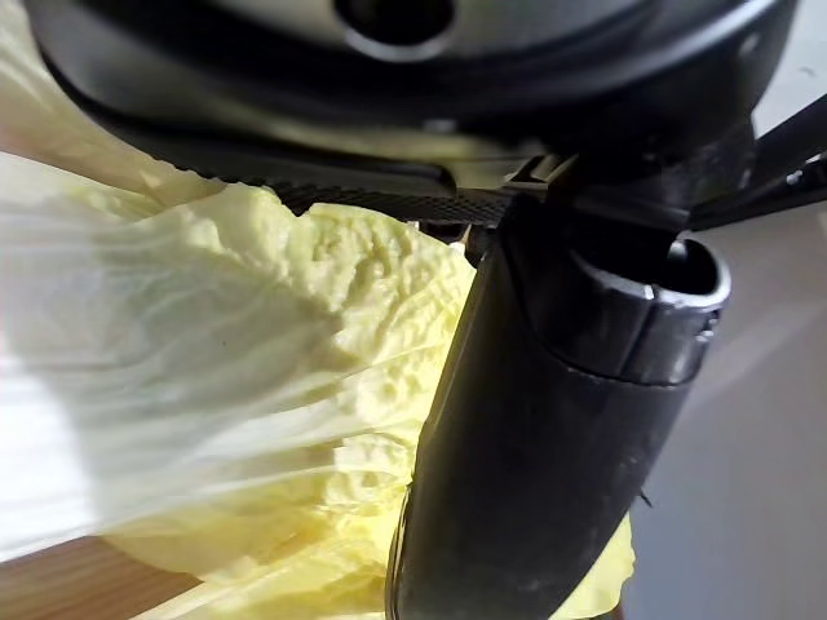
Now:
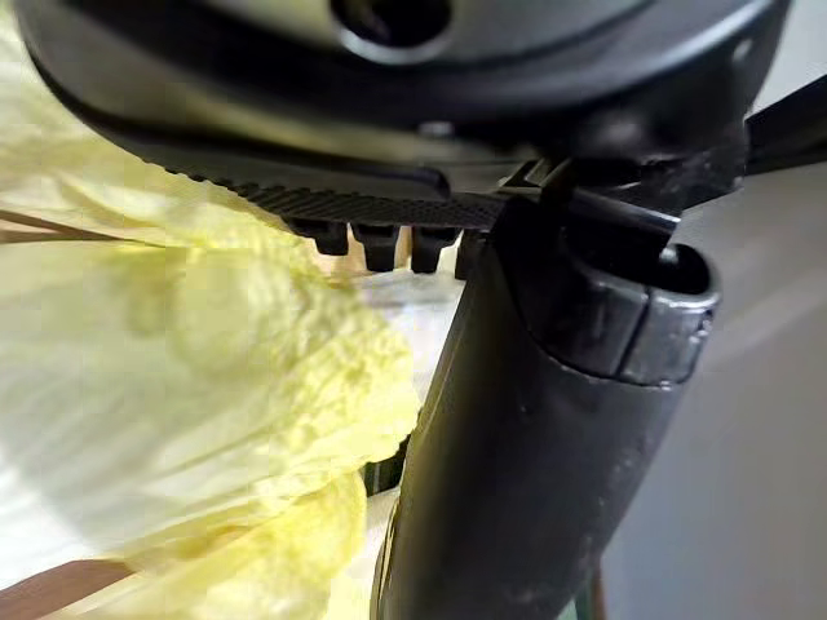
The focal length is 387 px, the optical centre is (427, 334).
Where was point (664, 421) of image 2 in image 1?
on the gripper
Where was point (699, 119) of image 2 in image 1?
on the gripper
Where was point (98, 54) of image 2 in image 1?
on the gripper
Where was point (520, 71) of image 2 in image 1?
on the gripper
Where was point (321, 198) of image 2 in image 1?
on the gripper
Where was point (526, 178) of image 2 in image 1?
on the gripper
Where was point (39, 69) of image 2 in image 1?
on the gripper
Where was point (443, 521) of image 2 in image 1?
on the gripper
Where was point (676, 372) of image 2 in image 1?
on the gripper
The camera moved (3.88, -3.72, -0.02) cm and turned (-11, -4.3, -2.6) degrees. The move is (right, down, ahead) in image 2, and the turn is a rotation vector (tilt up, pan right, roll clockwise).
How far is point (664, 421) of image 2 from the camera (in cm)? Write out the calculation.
Match in image 1: it moves with the camera, so can't triangulate
Estimated depth ≈ 5.2 cm
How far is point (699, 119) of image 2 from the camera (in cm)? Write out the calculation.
Match in image 1: it moves with the camera, so can't triangulate
Estimated depth ≈ 4.2 cm
